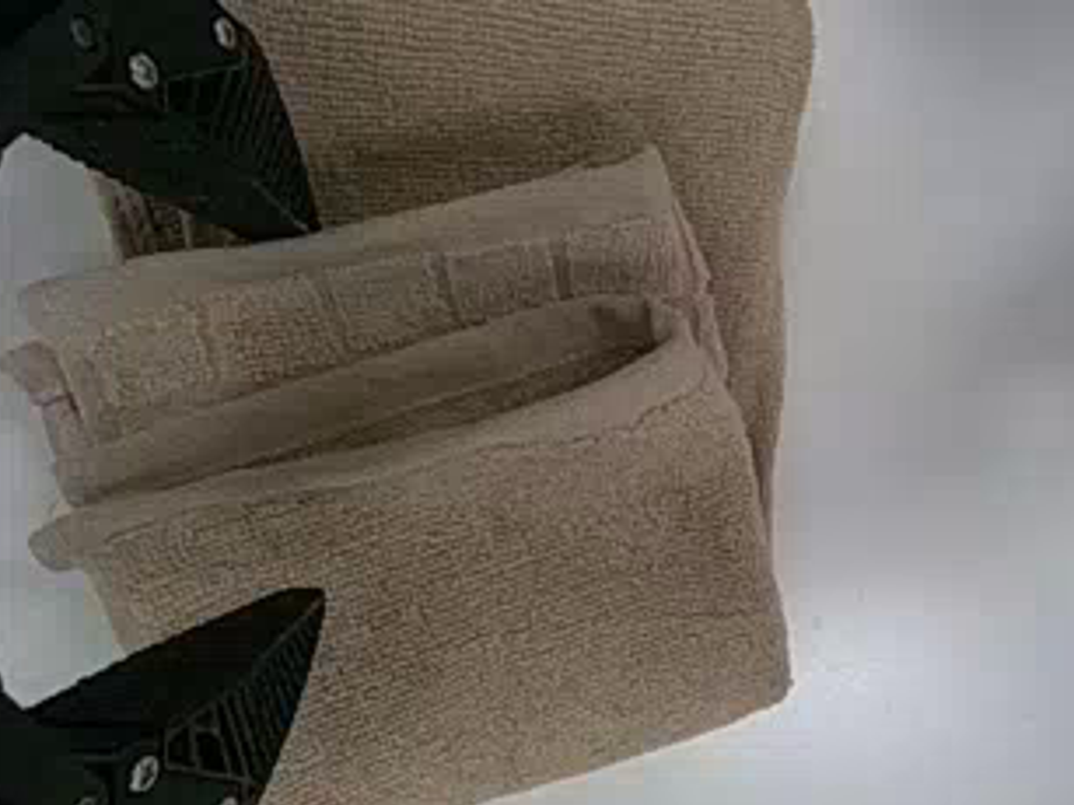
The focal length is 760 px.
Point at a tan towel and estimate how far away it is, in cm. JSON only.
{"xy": [533, 540], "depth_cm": 22.1}
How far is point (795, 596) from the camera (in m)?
0.282
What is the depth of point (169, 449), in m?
0.196
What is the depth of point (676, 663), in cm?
23.6
